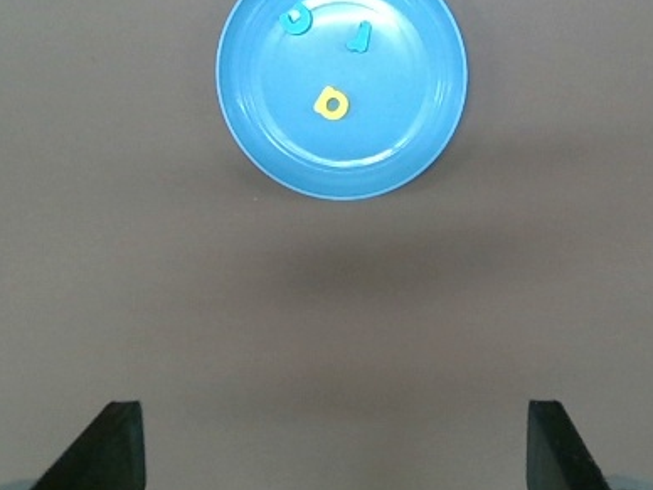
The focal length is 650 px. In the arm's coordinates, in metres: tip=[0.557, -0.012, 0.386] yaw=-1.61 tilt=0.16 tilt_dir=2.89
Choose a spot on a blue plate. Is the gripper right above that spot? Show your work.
Blue plate: at (342, 59)
Where the gripper would land: (381, 130)
Gap right in the picture ≈ -0.031 m
Gap up in the picture ≈ 0.057 m
Picture right, in the arm's axes = (cos(yaw), sin(yaw)) = (cos(-1.61), sin(-1.61)) = (-0.039, -0.999)
Picture up, in the arm's axes = (-sin(yaw), cos(yaw)) = (0.999, -0.039)
Move = gap right * picture right + gap up * picture up = -0.031 * (-0.039, -0.999) + 0.057 * (0.999, -0.039) = (0.058, 0.029) m
Target = tip + move = (0.557, -0.012) + (0.058, 0.029) = (0.615, 0.017) m
Distance to move = sqrt(0.058^2 + 0.029^2) = 0.065 m
Lined up (within 0.02 m)? 0.065 >= 0.02, so no
